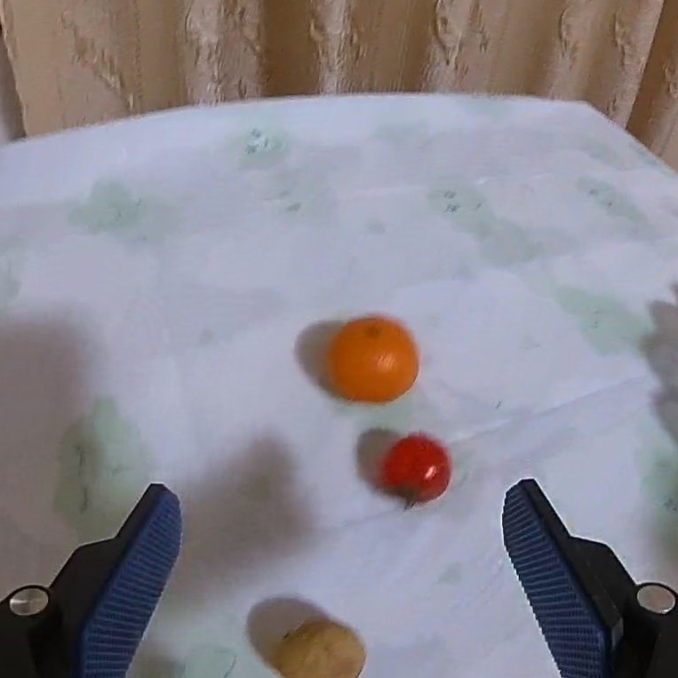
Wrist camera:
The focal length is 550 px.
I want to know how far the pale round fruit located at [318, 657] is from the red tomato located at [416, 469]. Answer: 0.078 meters
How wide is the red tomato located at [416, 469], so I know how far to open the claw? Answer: 0.028 meters
